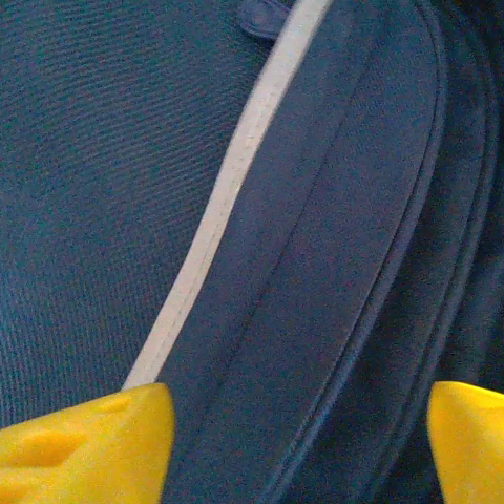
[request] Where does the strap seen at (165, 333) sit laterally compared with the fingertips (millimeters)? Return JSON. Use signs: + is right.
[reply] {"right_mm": -42}
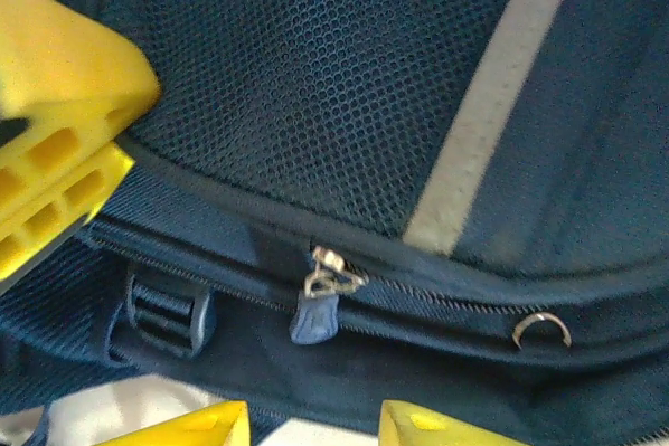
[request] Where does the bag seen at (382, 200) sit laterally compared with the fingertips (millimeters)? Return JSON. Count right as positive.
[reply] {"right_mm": 13}
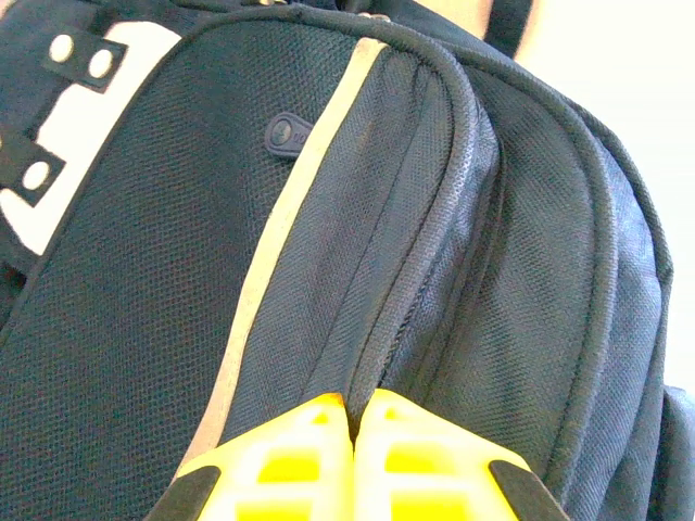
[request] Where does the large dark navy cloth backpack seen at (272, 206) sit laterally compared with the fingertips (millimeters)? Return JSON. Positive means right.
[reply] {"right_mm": -25}
